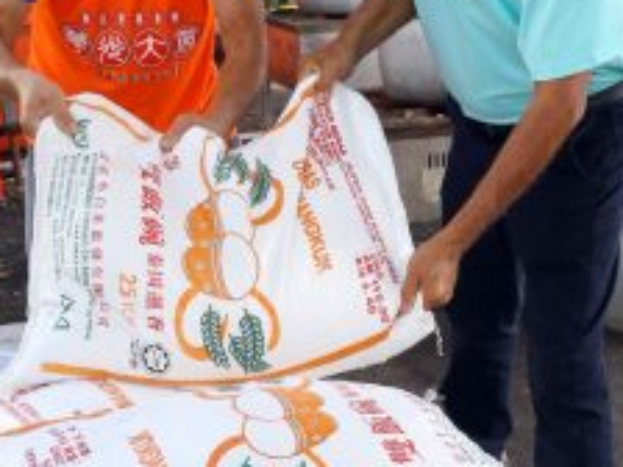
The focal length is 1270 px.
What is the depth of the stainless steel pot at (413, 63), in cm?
470.3
